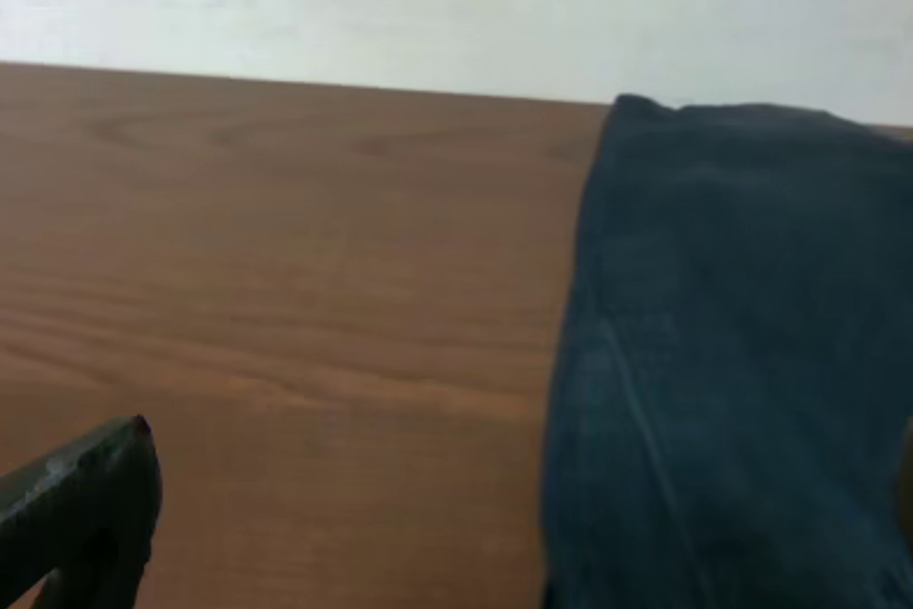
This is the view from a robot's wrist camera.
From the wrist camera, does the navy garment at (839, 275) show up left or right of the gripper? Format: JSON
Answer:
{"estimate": "right"}
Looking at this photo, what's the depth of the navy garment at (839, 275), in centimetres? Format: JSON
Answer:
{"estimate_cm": 38.1}
